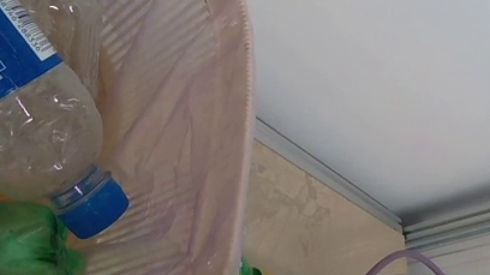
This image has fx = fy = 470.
Q1. Turning the picture 90 degrees clockwise into portrait, which half would hold the blue cap near 97,211, the bottom or top?
A1. top

Q2. If the robot shifts sideways to the camera's left, does it go toward or away from the blue cap near 97,211?
A2. toward

